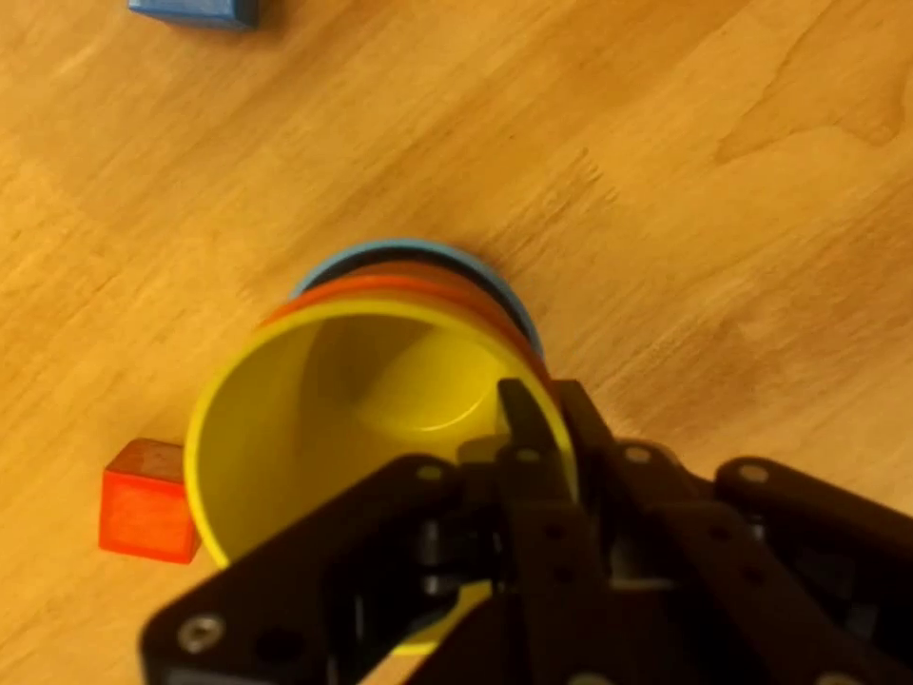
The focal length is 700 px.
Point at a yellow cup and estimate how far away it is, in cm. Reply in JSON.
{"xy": [356, 386], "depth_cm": 23.3}
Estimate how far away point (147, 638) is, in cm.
8.3
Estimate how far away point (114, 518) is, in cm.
27.2
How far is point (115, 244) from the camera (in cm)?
26.9
